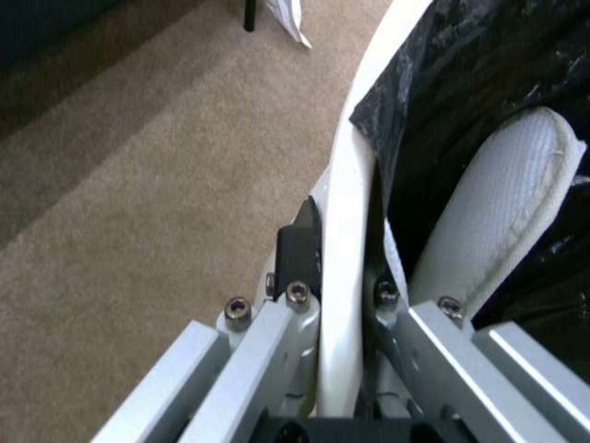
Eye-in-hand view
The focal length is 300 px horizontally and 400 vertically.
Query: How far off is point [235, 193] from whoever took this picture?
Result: 52.2 cm
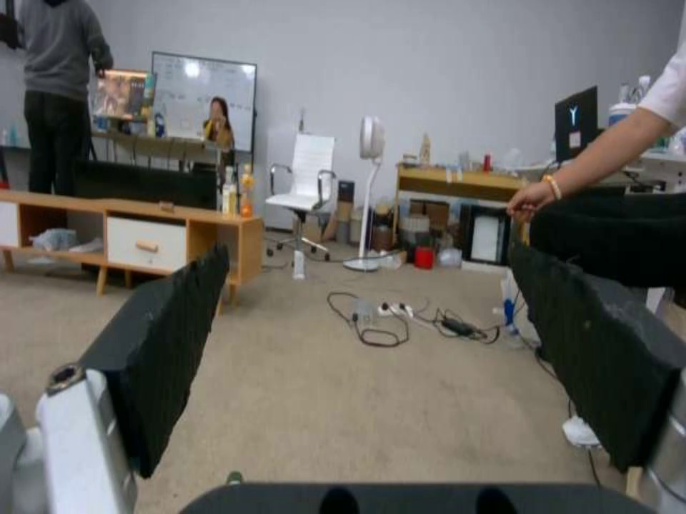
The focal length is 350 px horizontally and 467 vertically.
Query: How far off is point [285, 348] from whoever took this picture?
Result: 154.3 cm
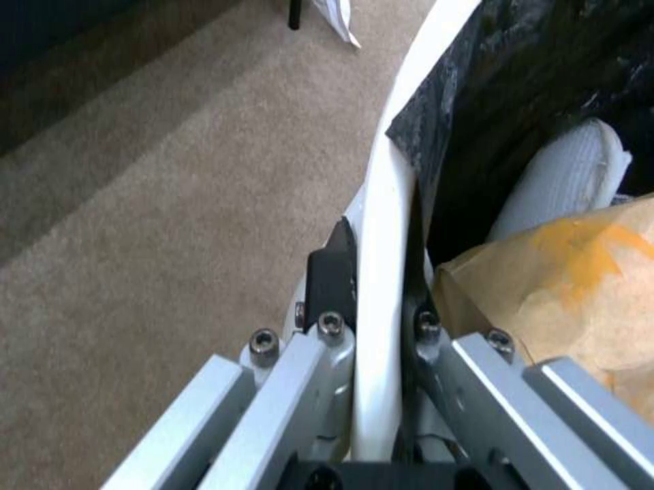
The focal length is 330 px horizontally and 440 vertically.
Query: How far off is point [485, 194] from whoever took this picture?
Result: 19.3 cm
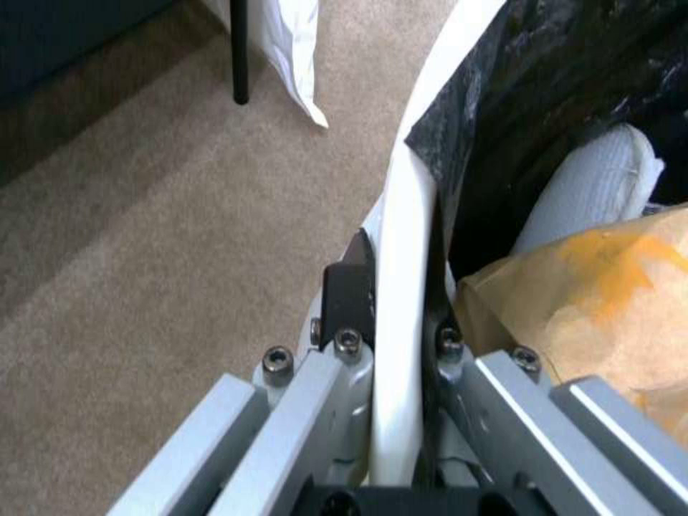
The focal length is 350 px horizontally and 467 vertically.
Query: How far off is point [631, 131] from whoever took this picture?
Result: 16.2 cm
